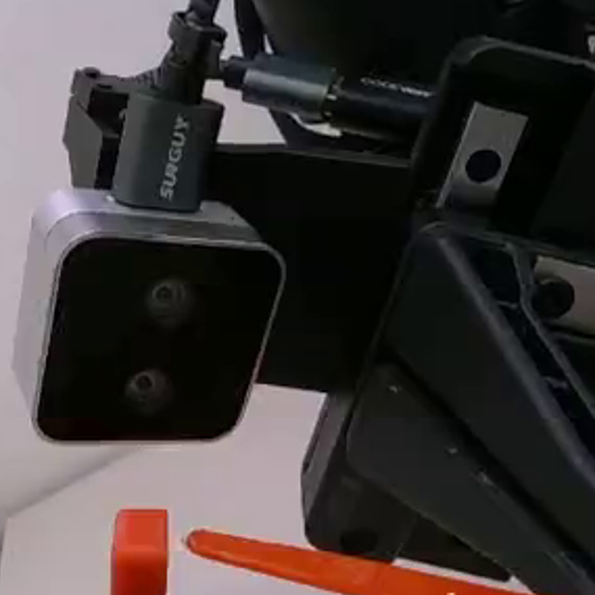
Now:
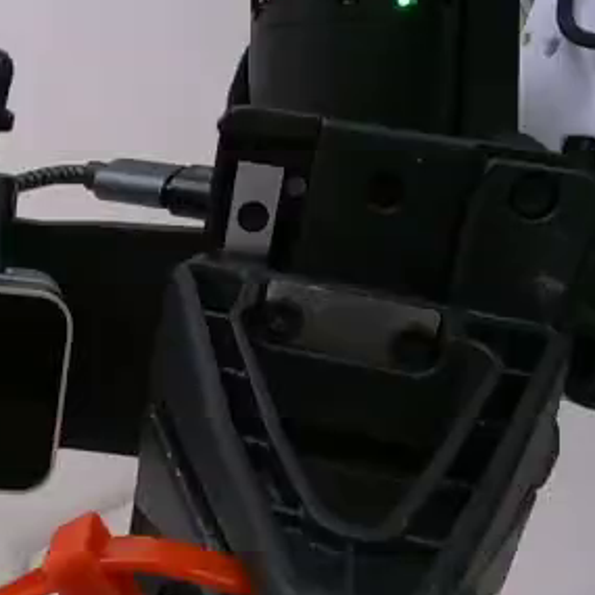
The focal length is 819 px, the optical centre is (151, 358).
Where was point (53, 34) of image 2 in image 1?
[44, 2]
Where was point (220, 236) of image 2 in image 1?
moved
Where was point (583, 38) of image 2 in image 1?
moved
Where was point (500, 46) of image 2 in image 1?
moved
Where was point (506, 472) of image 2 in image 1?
on the gripper
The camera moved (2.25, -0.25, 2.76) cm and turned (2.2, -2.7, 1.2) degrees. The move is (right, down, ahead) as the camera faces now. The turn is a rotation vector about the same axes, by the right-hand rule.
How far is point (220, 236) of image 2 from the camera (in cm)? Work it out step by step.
Same point in image 1: it moved, so can't triangulate
Estimated depth ≈ 16.2 cm
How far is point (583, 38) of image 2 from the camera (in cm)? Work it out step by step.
Same point in image 1: it moved, so can't triangulate
Estimated depth ≈ 23.5 cm
